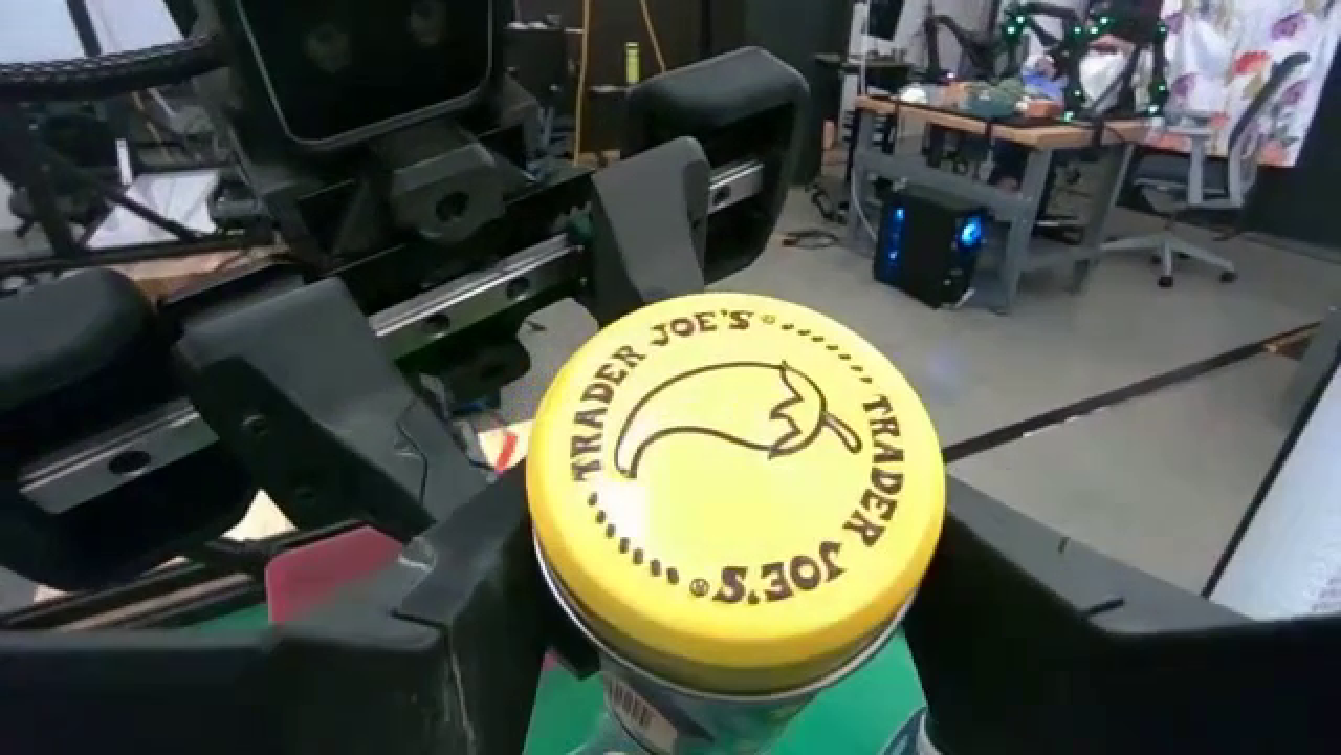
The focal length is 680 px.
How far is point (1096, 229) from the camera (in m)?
3.60
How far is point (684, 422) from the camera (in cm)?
8.1
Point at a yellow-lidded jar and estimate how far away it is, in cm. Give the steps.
Position in the image: (738, 470)
Endpoints: (601, 334), (862, 660)
Size in pixels = √((862 - 601)² + (660 - 334)²) = 418 px
Real size ≈ 4.9 cm
Depth = focal length · real size / size in pixels = 680 · 4.9 / 418 = 8.0 cm
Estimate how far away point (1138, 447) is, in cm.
236.4
